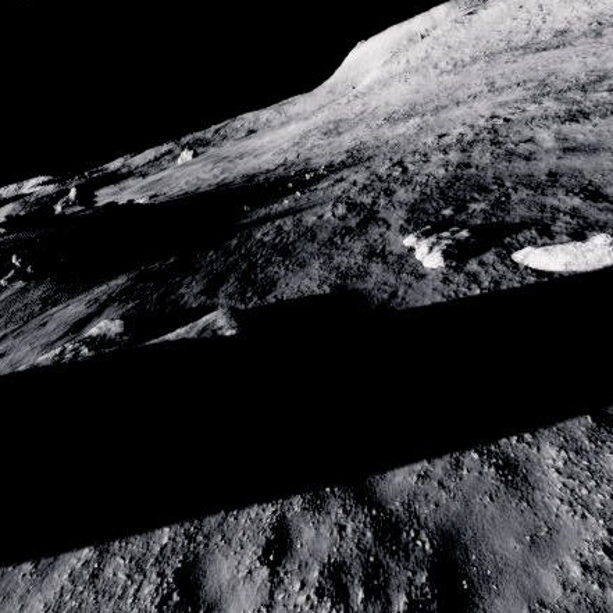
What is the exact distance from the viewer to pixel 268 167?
4386cm

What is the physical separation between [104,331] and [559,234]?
1126 cm

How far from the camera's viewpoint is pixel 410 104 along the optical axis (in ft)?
151

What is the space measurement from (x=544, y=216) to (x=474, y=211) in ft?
7.22

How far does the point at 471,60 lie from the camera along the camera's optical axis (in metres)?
52.3

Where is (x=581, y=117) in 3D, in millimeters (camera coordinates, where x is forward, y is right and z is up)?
(18639, 11862, 8041)

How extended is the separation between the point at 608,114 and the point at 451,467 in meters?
19.1

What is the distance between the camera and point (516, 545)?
12.8ft

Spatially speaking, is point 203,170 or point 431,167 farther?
point 203,170

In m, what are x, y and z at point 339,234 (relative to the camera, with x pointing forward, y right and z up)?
(14.95, 1.21, 2.32)

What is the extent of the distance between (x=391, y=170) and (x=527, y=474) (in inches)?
750

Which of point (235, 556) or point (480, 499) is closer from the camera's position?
point (480, 499)

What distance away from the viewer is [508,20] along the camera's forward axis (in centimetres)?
5954

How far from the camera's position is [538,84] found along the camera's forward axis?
29231 mm

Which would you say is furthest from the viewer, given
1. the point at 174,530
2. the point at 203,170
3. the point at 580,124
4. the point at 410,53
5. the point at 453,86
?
the point at 203,170

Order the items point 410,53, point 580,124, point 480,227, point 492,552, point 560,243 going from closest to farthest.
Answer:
1. point 492,552
2. point 560,243
3. point 480,227
4. point 580,124
5. point 410,53

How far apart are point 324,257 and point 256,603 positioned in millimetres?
9992

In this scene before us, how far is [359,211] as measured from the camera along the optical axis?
16.6m

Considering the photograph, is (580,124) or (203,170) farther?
(203,170)

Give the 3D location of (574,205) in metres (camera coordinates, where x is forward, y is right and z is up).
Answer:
(10.91, 6.89, 2.57)

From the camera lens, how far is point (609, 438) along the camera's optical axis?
4566mm

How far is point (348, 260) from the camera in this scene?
12307 millimetres

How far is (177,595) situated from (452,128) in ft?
92.5
